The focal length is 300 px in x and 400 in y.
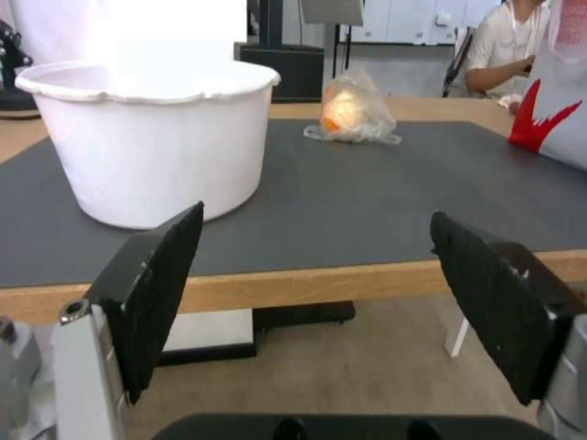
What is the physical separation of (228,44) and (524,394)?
2.784 ft

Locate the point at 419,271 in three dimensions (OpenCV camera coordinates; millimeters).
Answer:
(117, 35, 272)

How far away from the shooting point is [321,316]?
4.334ft

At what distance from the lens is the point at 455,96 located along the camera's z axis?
6.980 feet

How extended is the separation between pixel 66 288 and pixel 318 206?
0.236 meters

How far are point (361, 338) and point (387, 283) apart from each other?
41.79 inches

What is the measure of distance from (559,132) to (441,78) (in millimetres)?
3217

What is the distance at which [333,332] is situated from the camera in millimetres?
1276

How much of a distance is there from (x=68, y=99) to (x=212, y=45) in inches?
25.07

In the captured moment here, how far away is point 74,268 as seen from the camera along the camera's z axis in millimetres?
234

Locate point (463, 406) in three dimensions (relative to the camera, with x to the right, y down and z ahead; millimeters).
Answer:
(615, 503, 1052)

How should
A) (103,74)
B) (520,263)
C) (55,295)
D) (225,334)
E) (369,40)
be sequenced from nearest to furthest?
(520,263)
(55,295)
(103,74)
(225,334)
(369,40)

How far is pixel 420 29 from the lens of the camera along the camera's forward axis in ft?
9.236

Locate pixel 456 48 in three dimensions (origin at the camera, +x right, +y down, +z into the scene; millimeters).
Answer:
(1183, -930, 2125)

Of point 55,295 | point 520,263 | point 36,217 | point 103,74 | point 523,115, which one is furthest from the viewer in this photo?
point 523,115

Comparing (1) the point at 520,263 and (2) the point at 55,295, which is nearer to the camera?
(1) the point at 520,263

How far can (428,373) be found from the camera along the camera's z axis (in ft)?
3.759

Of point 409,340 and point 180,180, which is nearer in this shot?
point 180,180

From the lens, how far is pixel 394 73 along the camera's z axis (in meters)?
3.135

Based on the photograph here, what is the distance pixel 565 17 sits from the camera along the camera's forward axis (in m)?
0.400

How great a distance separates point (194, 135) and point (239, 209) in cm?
8.9

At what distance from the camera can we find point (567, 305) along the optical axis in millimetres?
73

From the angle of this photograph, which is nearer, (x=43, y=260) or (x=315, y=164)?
(x=43, y=260)
